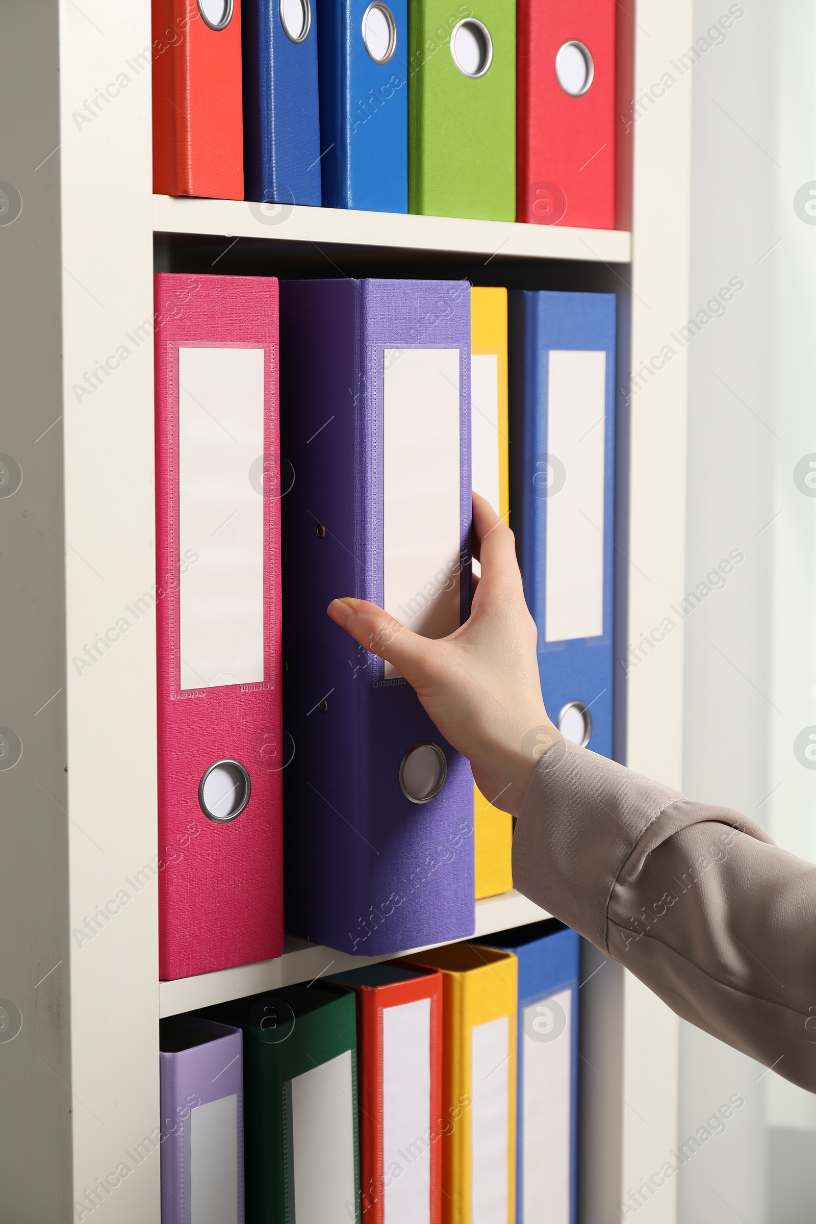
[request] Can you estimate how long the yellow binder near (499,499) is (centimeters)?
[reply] Approx. 32 cm.
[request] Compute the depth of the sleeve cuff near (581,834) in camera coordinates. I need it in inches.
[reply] Approx. 34 in.
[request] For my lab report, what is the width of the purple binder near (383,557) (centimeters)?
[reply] Approx. 9 cm.
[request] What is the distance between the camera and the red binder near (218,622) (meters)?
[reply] Approx. 0.86 m.
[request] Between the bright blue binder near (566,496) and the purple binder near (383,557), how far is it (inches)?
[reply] Approx. 6 in.
